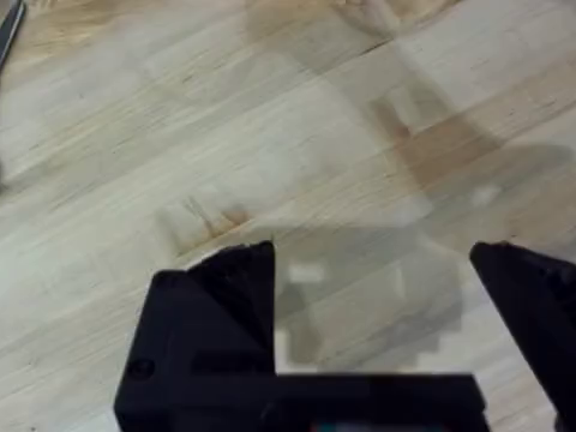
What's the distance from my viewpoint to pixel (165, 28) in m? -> 0.417
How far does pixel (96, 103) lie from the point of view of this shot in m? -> 0.408
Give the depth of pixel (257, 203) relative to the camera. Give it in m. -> 0.395
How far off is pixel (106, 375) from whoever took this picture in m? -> 0.376
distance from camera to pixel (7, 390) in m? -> 0.374
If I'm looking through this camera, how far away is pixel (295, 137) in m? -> 0.402
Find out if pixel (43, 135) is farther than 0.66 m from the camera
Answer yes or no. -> No
